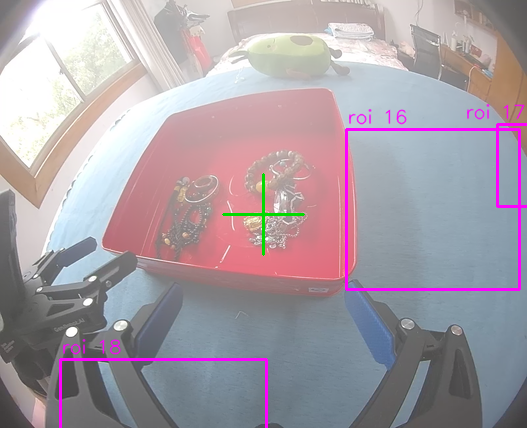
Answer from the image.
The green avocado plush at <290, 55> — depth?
It's roughly 29.8 cm from the lens.
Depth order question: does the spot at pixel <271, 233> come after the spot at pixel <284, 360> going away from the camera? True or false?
True
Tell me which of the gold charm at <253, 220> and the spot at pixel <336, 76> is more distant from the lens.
It would be the spot at pixel <336, 76>.
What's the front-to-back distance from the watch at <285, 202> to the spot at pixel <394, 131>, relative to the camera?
It's 3.8 cm deeper.
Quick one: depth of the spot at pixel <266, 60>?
About 32.3 cm from the camera.
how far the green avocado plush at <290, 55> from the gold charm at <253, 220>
They're about 35.1 cm apart.
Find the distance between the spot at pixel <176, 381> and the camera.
Estimated at 15.1 cm.
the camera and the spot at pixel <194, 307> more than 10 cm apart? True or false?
True
